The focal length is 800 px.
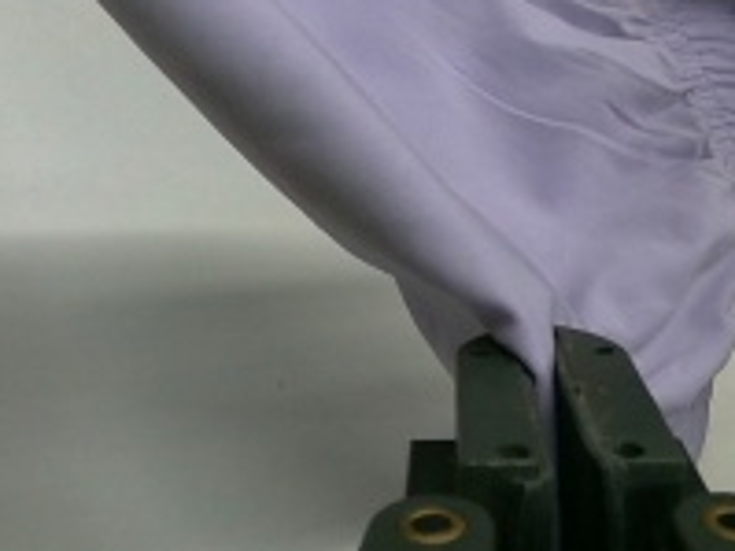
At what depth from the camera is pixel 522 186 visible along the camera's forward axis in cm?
18.0

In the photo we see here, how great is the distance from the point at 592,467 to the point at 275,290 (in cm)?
24.6

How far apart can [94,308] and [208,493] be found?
7.3 centimetres

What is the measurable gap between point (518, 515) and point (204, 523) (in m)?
0.20

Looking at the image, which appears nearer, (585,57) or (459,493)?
(459,493)

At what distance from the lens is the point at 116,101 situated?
336 millimetres

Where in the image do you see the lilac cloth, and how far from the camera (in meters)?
(500,101), 0.190 meters

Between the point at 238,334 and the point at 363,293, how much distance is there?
0.203 ft

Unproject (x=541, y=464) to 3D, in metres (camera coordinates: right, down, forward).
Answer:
(0.018, 0.019, 0.080)

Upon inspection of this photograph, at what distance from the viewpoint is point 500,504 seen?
0.257 ft

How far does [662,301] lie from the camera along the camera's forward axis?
18.1 centimetres

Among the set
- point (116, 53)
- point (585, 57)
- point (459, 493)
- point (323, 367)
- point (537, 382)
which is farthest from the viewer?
point (116, 53)

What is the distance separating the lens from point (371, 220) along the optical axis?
0.399ft

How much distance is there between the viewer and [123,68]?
0.35 meters

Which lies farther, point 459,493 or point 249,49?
point 249,49

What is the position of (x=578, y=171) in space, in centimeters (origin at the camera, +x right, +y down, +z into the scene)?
(5.1, -2.5, 19.0)

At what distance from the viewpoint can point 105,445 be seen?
0.26 metres

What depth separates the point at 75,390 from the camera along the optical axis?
0.857 ft
